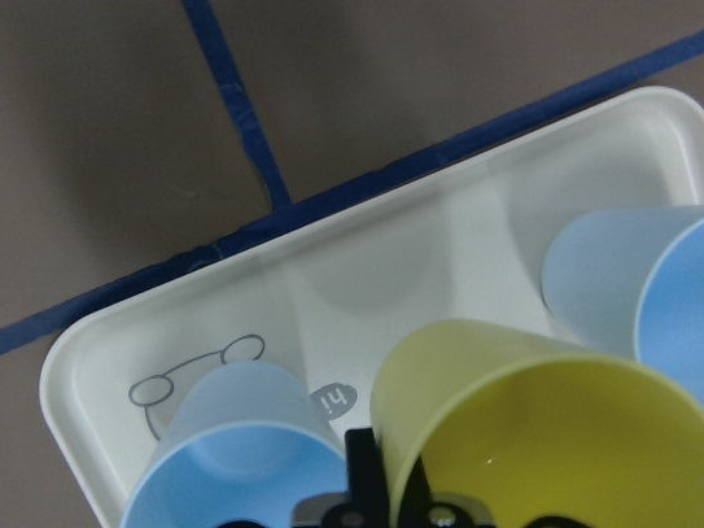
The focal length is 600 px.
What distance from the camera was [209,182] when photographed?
9.54 inches

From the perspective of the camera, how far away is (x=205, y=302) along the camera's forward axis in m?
0.248

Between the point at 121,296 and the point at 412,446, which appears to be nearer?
the point at 412,446

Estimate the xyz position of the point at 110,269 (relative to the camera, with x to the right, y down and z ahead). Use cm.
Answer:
(-9.8, 0.2, 24.1)

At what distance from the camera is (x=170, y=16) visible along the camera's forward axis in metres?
0.228

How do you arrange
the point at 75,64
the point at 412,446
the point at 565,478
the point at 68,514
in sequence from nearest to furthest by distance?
the point at 412,446, the point at 565,478, the point at 75,64, the point at 68,514

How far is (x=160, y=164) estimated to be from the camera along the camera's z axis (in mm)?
237

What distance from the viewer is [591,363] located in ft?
0.546

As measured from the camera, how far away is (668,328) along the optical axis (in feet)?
0.826

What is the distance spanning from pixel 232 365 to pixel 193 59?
4.93 inches

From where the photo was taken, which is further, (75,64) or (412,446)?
(75,64)

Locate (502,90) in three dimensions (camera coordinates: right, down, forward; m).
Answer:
(0.064, -0.075, 0.259)

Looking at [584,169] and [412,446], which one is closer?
[412,446]

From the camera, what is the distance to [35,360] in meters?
0.241

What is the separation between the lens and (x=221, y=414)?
0.185 metres

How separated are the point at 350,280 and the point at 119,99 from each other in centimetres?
11.8

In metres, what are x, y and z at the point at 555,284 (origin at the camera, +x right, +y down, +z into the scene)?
(0.086, 0.009, 0.257)

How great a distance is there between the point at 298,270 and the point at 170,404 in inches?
3.09

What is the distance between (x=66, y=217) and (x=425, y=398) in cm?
16.5

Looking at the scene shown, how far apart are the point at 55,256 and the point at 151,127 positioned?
0.210 feet

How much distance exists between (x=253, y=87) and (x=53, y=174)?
0.280 feet

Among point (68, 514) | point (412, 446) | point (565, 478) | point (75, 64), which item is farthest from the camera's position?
point (68, 514)

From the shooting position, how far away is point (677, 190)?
0.280m
